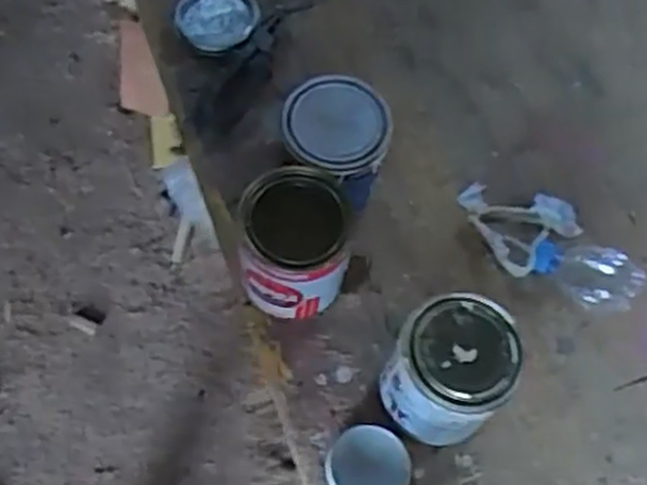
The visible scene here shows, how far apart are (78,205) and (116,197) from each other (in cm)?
8.7

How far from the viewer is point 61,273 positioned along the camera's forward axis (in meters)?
1.720

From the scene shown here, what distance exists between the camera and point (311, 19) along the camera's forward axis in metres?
1.020

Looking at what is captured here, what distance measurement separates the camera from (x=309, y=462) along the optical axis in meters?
0.792

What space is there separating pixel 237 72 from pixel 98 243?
2.923ft

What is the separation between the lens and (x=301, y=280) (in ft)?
2.489

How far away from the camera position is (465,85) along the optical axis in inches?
38.05

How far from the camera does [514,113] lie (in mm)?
963

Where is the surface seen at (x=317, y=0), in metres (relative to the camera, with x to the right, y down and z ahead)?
(-0.007, -0.305, 1.045)

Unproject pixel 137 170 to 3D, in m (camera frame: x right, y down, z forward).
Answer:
(-0.408, -0.158, 1.810)

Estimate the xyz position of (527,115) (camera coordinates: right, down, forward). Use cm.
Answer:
(23.5, -14.7, 96.9)

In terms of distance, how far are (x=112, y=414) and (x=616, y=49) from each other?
1130 mm

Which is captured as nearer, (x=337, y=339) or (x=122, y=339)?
(x=337, y=339)

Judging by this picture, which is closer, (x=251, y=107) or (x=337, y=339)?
(x=337, y=339)

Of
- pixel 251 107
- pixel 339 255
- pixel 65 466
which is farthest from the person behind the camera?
pixel 65 466

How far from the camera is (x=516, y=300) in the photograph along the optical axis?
2.861ft

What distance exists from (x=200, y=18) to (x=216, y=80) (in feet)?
0.271

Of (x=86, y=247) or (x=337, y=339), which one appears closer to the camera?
(x=337, y=339)

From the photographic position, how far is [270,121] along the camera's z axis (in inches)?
36.25

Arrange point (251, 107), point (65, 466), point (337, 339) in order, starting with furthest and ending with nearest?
point (65, 466), point (251, 107), point (337, 339)

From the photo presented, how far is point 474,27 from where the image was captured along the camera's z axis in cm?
99.2

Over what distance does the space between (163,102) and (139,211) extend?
0.787ft

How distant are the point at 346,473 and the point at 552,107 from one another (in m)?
0.490
